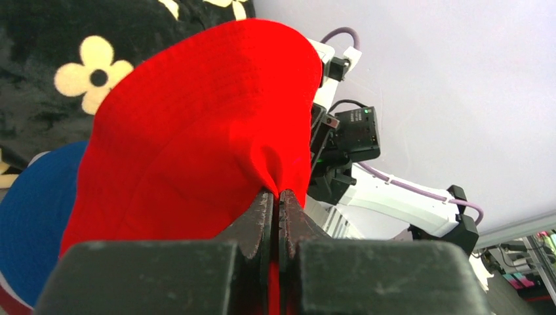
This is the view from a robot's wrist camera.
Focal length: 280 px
Input: What depth would a depth sensor at the camera report for point (x=484, y=87), in centimeters? No need to be exact. Write numbers in words.
Output: Sixty-four centimetres.
Input: is point (x=527, y=213) further away than 50 centimetres from cam
Output: Yes.
Input: Are the camera and point (x=115, y=193) separated by more than 7 centimetres?
Output: Yes.
